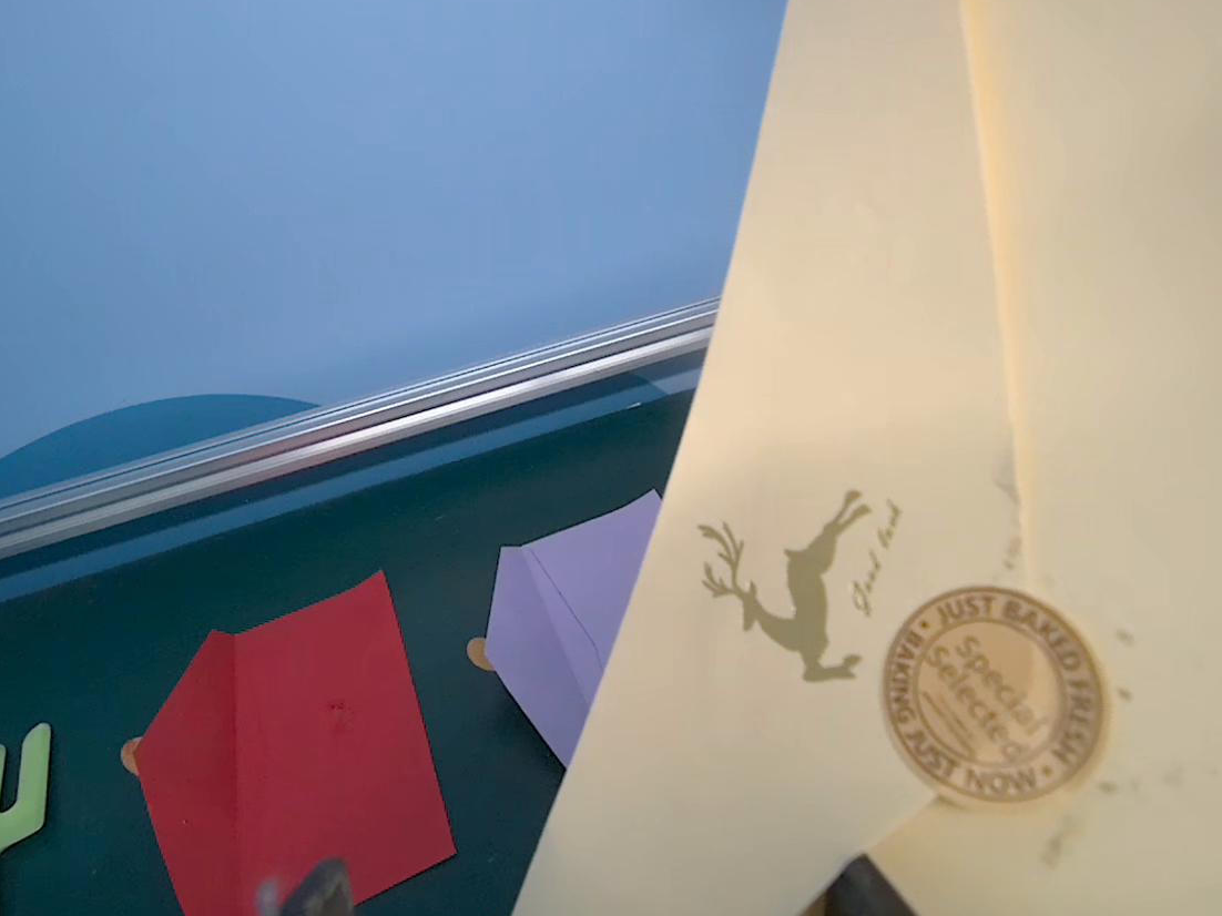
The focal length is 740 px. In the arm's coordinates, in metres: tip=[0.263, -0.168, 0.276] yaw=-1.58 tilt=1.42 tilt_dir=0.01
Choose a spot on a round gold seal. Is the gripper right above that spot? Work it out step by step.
Round gold seal: pixel (990, 672)
Spot straight below the gripper: (588, 866)
Gap right in the picture ≈ 0.055 m
Gap up in the picture ≈ 0.017 m
Picture right, in the arm's axes = (cos(yaw), sin(yaw)) = (cos(-1.58), sin(-1.58)) = (-0.009, -1.000)
Picture up, in the arm's axes = (-sin(yaw), cos(yaw)) = (1.000, -0.009)
Move = gap right × picture right + gap up × picture up = 0.055 × (-0.009, -1.000) + 0.017 × (1.000, -0.009) = (0.017, -0.055) m
Goal = tip + move = (0.263, -0.168) + (0.017, -0.055) = (0.280, -0.223) m
Distance to move = √(0.017² + (-0.055)²) = 0.058 m
Lined up (within 0.02 m)? 0.058 ≥ 0.02, so no
